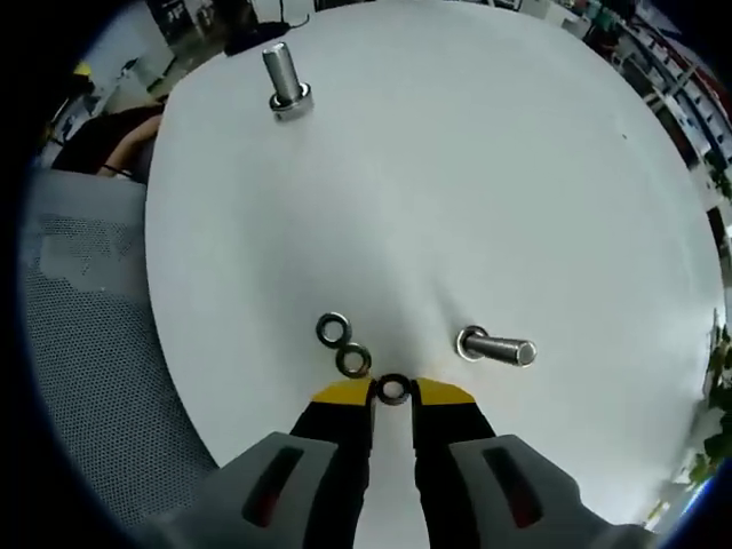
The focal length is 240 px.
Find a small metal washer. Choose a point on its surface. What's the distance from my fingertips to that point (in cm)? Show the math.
Where the fingertips would meet: pixel (402, 371), depth ~ 12.8 cm
Small metal washer: pixel (351, 348), depth ~ 12.6 cm
Forward = object depth - fingertip depth = 12.6 - 12.8 = -0.2 cm
Right of the fingertips ~ -2.8 cm
Down from the fingertips ~ -1.5 cm
Distance = sqrt(forward**2 + right**2 + down**2) = sqrt((-0.2)**2 + (-2.8)**2 + (-1.5)**2) = 3.2 cm
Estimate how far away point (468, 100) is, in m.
0.165
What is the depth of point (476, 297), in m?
0.131
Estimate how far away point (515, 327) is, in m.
0.127
